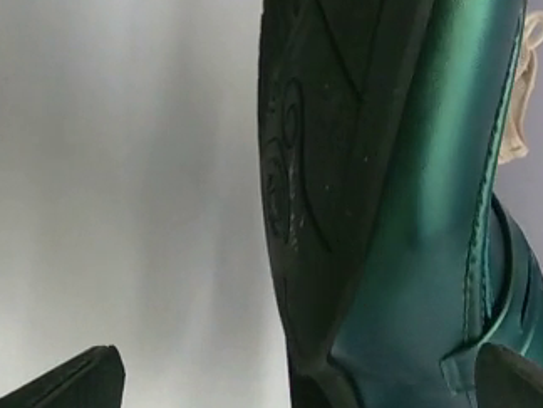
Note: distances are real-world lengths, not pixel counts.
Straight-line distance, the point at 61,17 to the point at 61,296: 13 cm.
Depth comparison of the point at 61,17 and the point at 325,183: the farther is the point at 61,17.
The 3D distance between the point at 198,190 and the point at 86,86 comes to 9 cm.
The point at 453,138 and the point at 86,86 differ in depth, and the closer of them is the point at 453,138.
